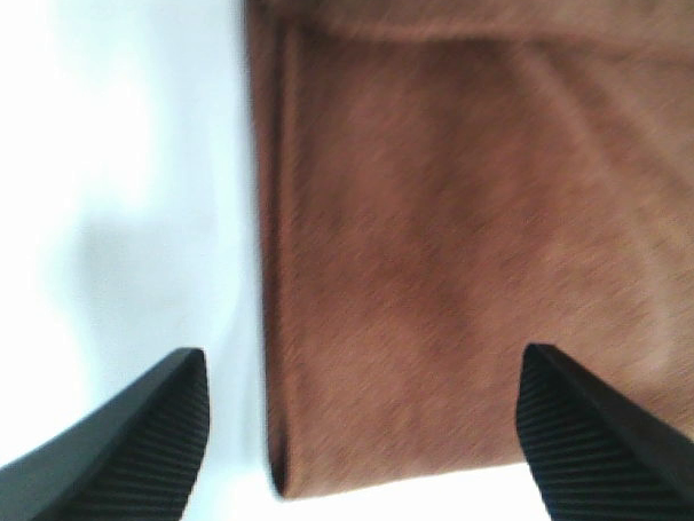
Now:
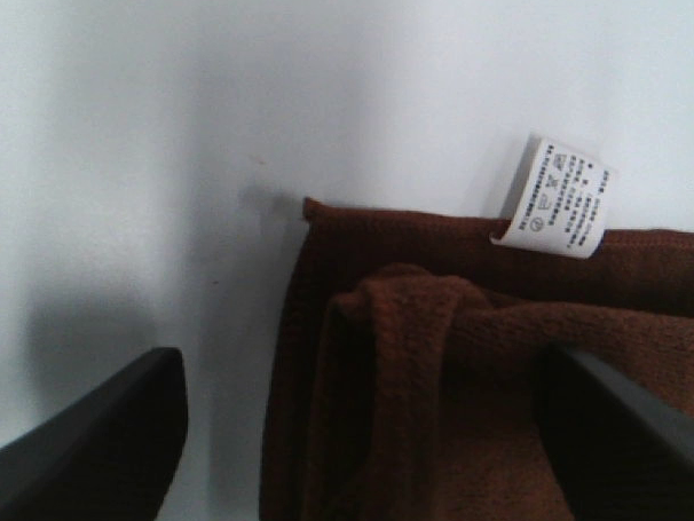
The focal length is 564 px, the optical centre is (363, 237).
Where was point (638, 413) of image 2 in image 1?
on the gripper
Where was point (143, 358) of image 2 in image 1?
on the gripper
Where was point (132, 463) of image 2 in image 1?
on the gripper
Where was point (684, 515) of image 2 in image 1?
on the gripper
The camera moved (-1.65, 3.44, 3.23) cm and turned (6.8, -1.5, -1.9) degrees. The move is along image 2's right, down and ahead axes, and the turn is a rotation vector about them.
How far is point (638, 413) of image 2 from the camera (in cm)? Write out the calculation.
Same point in image 1: it moves with the camera, so can't triangulate
Depth by eye ~ 8.9 cm
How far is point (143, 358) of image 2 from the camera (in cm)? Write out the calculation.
Same point in image 1: it moves with the camera, so can't triangulate
Depth by eye ~ 10.8 cm
